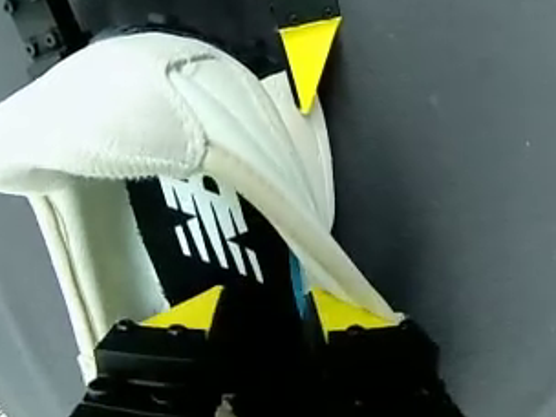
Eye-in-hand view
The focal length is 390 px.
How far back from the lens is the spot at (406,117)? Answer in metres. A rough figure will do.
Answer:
0.15 metres
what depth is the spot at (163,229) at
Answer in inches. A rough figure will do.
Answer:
5 inches
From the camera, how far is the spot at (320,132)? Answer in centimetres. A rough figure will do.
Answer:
14 centimetres
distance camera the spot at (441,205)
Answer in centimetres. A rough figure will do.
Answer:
16 centimetres
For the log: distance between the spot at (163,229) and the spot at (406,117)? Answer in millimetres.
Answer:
105 millimetres
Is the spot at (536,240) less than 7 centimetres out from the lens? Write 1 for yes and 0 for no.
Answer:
0
